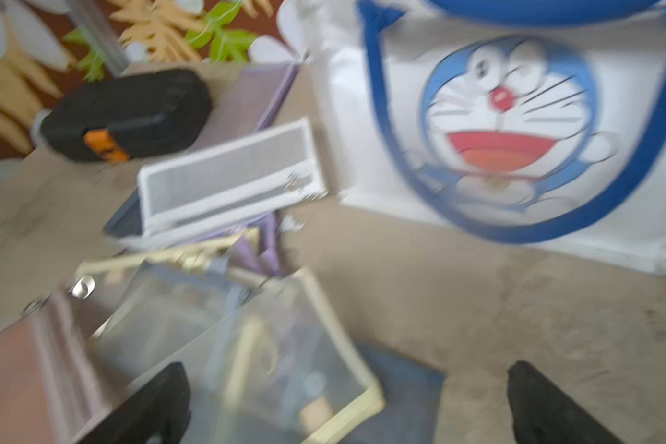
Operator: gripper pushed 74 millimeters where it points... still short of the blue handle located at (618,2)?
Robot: Yes.
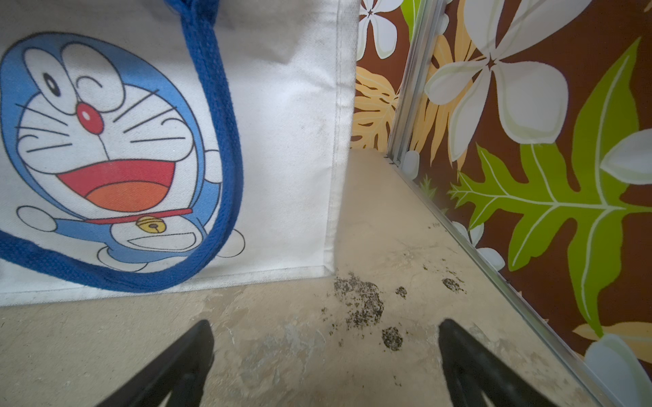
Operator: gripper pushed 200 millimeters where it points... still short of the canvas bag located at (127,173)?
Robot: No.
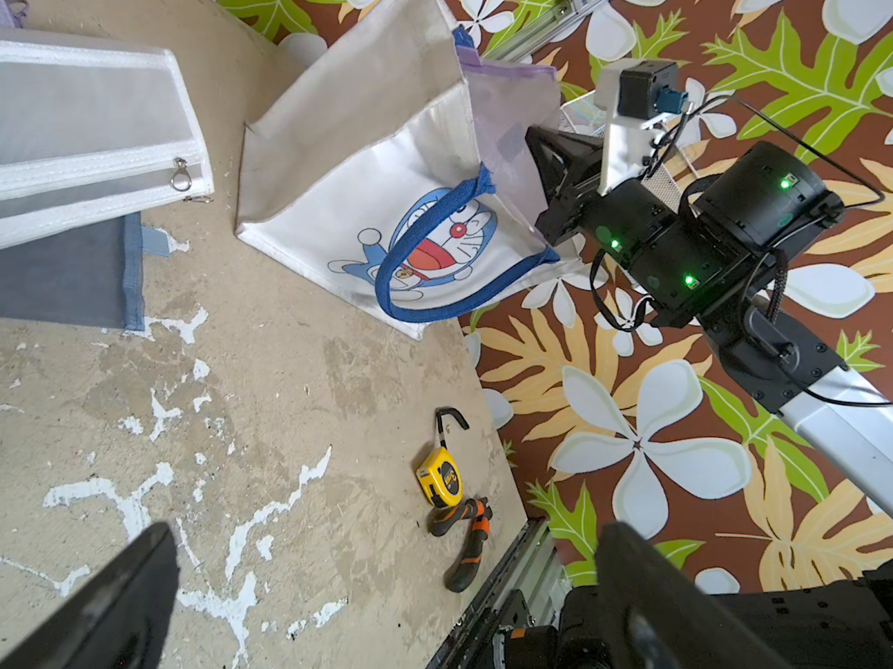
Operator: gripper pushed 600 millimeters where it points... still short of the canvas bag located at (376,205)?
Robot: No.
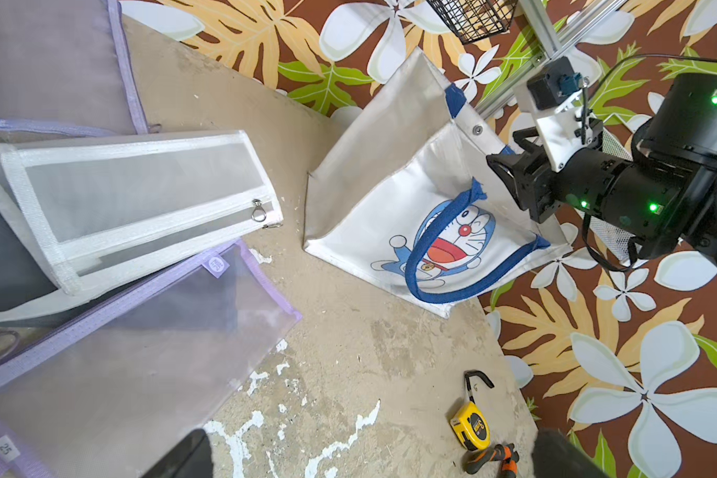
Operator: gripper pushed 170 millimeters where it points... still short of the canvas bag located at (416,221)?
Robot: Yes.
